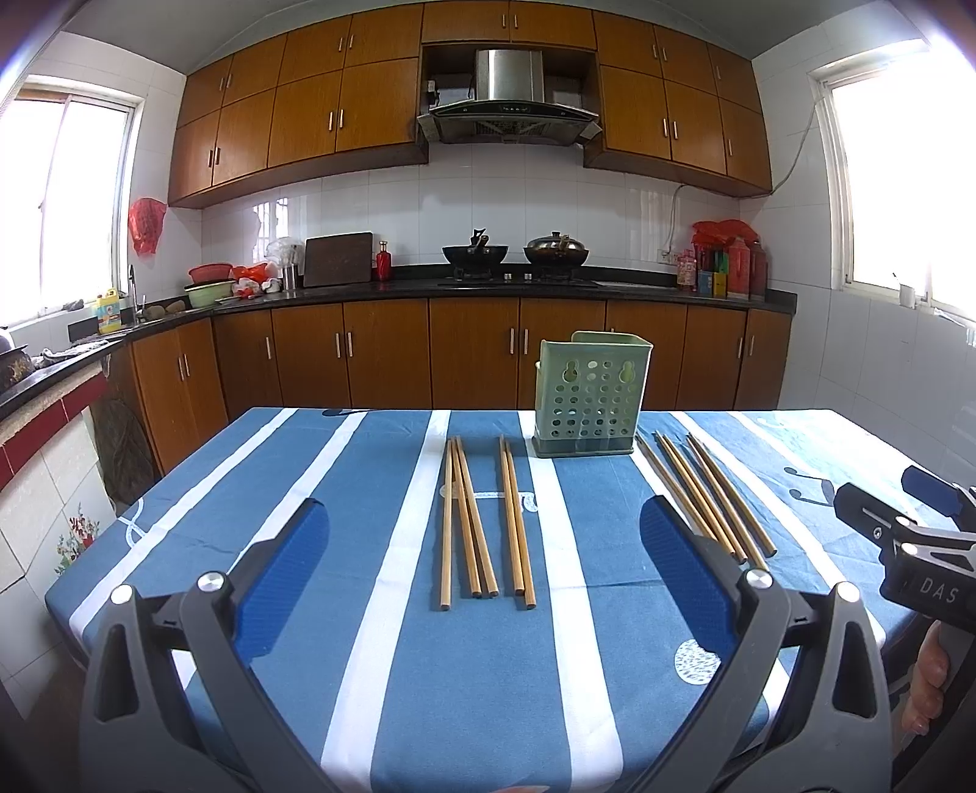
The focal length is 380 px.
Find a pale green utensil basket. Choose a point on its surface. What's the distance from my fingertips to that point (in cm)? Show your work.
Where the fingertips would meet: at (486, 496), depth: about 13.1 cm
Pale green utensil basket: at (591, 378), depth: about 40.7 cm
Ahead = object depth - fingertip depth = 40.7 - 13.1 = 27.6 cm
Right of the fingertips: about 11.6 cm
Down from the fingertips: about -5.7 cm
Total distance = sqrt(ahead^2 + right^2 + down^2) = sqrt(27.6^2 + 11.6^2 + (-5.7)^2) = 30.5 cm
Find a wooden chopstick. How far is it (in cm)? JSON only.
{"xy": [506, 483], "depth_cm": 37.6}
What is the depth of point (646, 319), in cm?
151.3
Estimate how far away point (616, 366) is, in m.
0.40
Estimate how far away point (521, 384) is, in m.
1.61
